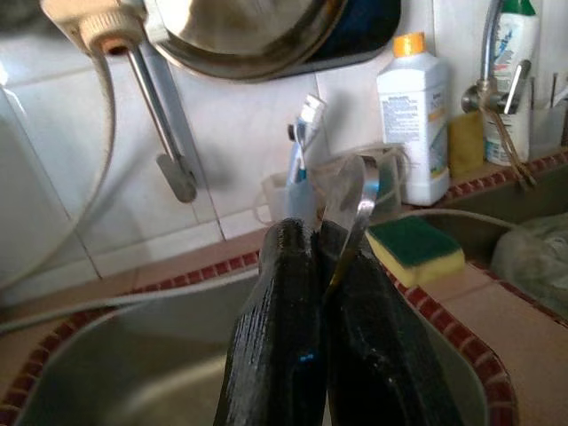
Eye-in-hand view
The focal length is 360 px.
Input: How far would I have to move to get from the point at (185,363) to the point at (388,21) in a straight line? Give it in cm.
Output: roughly 53.4 cm
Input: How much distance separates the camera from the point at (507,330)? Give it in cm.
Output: Its depth is about 28.9 cm.
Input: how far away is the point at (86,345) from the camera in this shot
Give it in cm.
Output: Somewhere near 42.1 cm.
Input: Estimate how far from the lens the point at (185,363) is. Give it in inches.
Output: Depth: 19.4 in.
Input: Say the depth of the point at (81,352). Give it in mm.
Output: It's roughly 415 mm from the lens.
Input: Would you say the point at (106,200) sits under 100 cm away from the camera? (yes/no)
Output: Yes.
